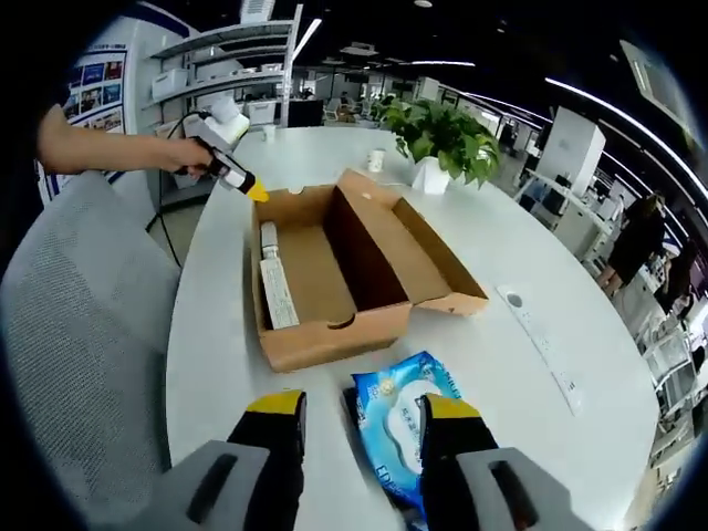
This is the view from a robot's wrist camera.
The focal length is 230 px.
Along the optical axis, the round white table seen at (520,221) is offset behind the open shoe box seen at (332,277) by 0.345 meters.
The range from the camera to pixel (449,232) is 0.526 meters.
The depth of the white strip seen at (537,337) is 0.337 meters.
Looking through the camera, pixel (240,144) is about 0.937 meters away.
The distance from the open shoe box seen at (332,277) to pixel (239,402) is 0.228 meters.
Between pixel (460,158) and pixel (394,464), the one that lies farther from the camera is pixel (460,158).
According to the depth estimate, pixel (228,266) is 0.352 meters from the camera.
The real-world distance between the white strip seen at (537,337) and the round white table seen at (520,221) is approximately 0.569 meters.
